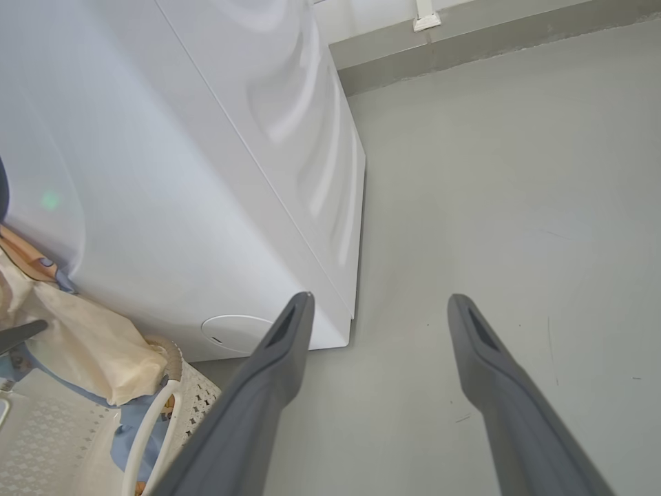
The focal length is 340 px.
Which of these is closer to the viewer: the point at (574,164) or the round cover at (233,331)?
The round cover at (233,331) is the nearer one.
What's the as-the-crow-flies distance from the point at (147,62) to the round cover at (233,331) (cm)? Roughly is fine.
About 29 centimeters apart.
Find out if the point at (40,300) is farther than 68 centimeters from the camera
no
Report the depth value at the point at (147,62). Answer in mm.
The depth is 191 millimeters.
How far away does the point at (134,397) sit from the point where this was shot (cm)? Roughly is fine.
37 centimeters or so.
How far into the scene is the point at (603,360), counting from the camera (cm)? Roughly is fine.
31 centimeters or so.
